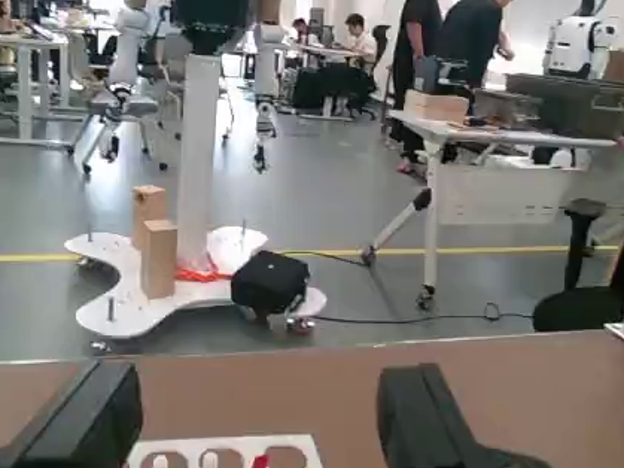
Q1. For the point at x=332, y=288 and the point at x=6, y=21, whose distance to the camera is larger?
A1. The point at x=6, y=21

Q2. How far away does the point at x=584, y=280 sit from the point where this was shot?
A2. ~2.92 m

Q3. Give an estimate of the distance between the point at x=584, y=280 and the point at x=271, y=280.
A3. ~1.79 m

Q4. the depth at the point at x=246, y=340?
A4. ~2.01 m

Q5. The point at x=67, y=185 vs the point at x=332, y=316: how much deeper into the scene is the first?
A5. ~1.05 m

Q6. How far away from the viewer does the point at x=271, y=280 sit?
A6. ~1.94 m

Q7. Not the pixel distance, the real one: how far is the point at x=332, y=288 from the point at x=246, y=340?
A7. ~0.58 m

